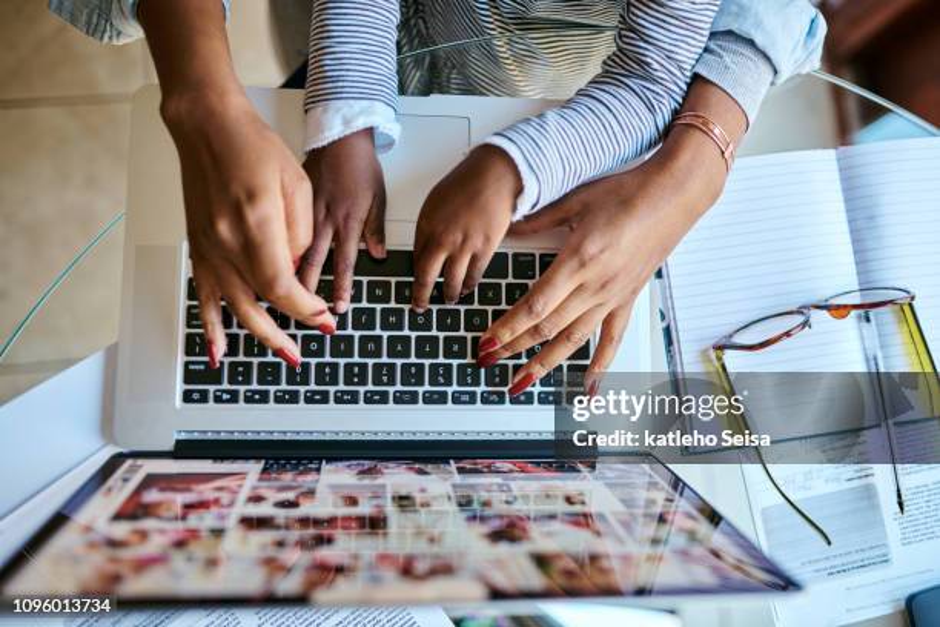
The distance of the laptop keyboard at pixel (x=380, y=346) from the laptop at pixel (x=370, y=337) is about 0.9 cm.
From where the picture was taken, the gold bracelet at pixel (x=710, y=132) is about 60.9 cm away.
